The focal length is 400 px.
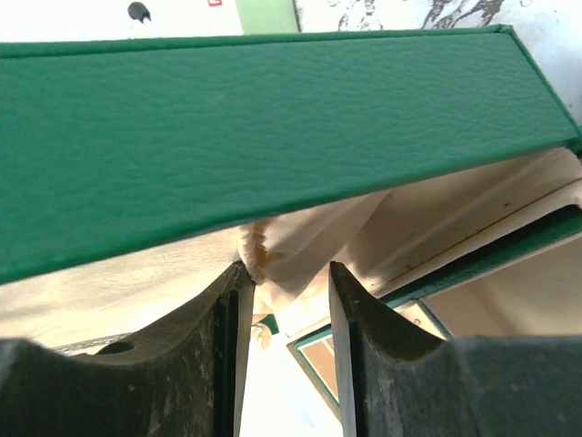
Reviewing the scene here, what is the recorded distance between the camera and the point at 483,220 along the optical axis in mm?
107

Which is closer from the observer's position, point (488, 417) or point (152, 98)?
point (488, 417)

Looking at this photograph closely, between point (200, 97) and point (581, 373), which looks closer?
point (581, 373)

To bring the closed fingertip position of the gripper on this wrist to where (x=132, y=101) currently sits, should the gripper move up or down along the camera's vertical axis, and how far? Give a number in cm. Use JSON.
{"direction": "up", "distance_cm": 4.0}

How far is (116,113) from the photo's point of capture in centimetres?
6.9

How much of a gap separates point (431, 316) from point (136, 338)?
0.099 meters

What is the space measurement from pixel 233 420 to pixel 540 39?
14.7 cm

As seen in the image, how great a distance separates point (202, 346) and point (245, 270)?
5.5 centimetres

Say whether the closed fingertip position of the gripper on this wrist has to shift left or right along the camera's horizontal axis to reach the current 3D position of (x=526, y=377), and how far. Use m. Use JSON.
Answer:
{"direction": "right", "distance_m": 0.019}

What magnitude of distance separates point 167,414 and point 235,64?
63 mm

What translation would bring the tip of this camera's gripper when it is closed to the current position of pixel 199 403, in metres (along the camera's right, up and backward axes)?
(-0.018, -0.017, 0.070)

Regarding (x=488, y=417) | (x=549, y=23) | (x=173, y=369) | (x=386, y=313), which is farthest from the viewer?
(x=549, y=23)

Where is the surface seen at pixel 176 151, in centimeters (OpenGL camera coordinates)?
(-2.0, 1.2, -6.9)

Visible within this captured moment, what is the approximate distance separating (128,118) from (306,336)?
206mm

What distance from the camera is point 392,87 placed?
0.082m

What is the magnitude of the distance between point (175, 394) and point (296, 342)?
0.200 meters

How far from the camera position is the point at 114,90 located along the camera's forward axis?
70mm

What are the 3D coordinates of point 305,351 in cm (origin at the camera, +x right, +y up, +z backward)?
(0.9, -8.7, -25.6)

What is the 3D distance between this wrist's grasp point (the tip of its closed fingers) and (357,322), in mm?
65

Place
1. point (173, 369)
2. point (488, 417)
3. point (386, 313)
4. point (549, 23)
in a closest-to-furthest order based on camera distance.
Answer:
point (488, 417), point (173, 369), point (386, 313), point (549, 23)

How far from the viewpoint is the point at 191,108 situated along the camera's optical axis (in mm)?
72

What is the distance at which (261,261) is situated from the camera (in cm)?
14.4

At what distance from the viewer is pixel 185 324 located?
87 millimetres

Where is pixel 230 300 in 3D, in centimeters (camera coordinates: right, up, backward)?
(-1.7, -2.3, -11.0)

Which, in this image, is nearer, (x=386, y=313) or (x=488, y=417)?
(x=488, y=417)

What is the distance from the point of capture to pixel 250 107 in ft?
0.243

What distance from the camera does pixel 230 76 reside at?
7.5 cm
